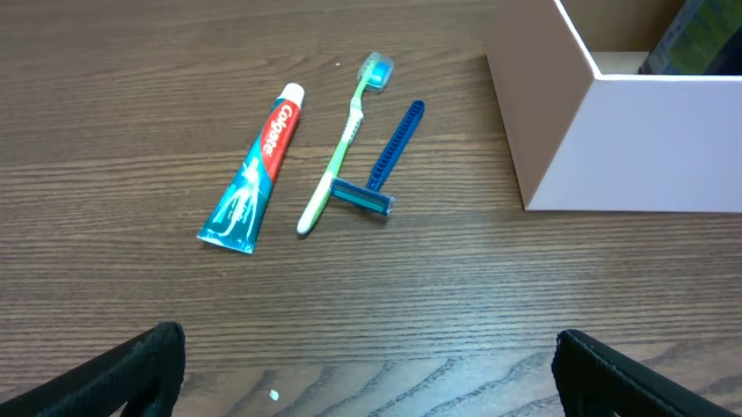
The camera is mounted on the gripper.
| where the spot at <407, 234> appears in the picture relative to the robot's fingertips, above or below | above |
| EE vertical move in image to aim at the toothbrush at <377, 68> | up |
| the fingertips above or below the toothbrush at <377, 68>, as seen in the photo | below |
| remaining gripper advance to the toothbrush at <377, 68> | 279 millimetres |
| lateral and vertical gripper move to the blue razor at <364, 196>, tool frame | left by 5 millimetres, down by 26 millimetres |
